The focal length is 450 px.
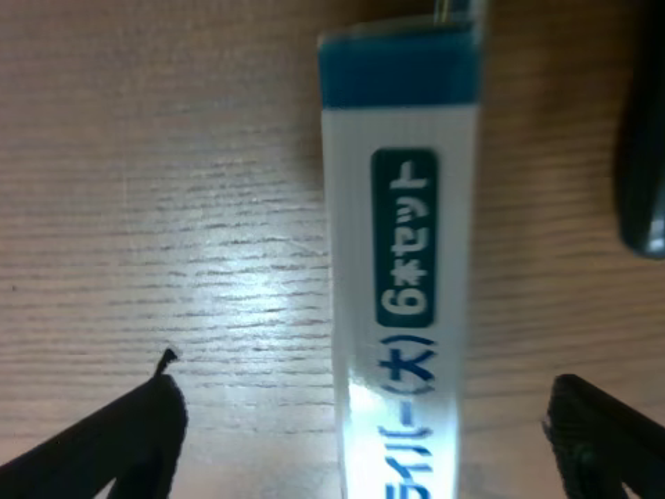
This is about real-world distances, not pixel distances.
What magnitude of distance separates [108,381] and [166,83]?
0.391 feet

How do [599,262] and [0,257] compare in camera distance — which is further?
[0,257]

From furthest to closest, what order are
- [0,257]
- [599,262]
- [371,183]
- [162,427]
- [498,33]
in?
1. [0,257]
2. [599,262]
3. [498,33]
4. [162,427]
5. [371,183]

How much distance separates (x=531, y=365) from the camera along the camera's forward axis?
161 millimetres

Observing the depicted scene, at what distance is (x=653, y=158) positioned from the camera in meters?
0.115

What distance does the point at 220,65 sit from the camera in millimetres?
132

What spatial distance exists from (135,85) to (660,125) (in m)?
0.149

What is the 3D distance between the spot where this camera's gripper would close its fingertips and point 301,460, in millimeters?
112

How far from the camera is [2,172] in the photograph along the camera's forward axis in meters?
0.153

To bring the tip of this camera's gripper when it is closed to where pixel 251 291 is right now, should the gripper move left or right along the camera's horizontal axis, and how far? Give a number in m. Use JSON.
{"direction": "left", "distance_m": 0.035}

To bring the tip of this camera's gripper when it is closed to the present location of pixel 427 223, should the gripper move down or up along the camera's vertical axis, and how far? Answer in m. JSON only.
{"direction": "up", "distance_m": 0.038}

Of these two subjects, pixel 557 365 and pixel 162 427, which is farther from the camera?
pixel 557 365

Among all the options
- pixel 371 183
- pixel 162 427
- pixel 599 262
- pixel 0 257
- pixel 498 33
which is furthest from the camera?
pixel 0 257

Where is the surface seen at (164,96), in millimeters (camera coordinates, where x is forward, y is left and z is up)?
(138, 50, 46)

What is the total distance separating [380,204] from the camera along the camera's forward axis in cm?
6.4

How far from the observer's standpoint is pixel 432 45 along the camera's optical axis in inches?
2.14

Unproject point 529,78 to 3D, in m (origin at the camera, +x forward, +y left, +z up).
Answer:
(0.124, -0.056, 0.049)

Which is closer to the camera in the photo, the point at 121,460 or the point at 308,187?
the point at 121,460

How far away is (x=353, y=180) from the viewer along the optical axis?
6.4 centimetres

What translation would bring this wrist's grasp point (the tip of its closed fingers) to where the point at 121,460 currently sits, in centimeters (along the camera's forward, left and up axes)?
(-1.3, 4.4, -0.3)

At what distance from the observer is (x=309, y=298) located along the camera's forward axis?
0.159 metres

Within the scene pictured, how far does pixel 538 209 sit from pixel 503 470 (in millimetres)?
113

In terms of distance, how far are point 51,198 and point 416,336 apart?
0.139 m

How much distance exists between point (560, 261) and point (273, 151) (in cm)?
9.9

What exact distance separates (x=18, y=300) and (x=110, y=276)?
0.039 m

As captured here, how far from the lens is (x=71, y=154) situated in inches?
5.83

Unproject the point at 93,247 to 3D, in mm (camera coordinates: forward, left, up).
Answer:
(161, 82, 1)
